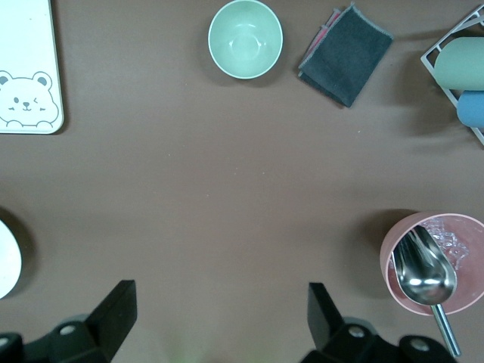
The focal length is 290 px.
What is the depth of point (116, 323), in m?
0.126
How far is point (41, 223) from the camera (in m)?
0.590
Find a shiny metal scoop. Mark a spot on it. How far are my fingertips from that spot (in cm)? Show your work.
Where the fingertips would meet: pixel (224, 289), depth ~ 16.4 cm
Shiny metal scoop: pixel (426, 274), depth ~ 52.4 cm
Ahead = object depth - fingertip depth = 52.4 - 16.4 = 36.0 cm
Right of the fingertips ~ 34.0 cm
Down from the fingertips ~ 10.6 cm
Distance = sqrt(ahead**2 + right**2 + down**2) = sqrt(36.0**2 + 34.0**2 + 10.6**2) = 50.6 cm
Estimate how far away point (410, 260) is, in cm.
53.3
